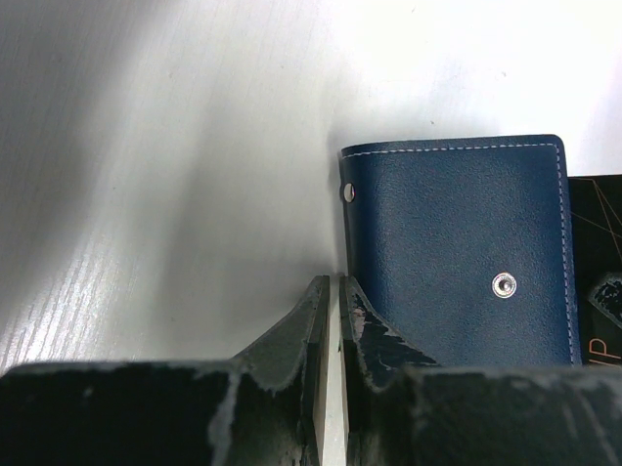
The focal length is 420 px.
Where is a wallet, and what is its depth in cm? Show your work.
Position in the image: (458, 221)
Endpoints: (348, 262), (570, 246)
Apparent size = sqrt((570 - 348)**2 + (262 - 246)**2) = 223 px
Real size ~ 7.8 cm
Depth = focal length * real size / apparent size = 420 * 7.8 / 223 = 14.7 cm
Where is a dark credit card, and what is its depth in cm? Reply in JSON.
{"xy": [610, 197], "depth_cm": 14.1}
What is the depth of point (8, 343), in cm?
11.3
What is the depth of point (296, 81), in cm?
15.1
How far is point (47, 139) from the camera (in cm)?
11.8
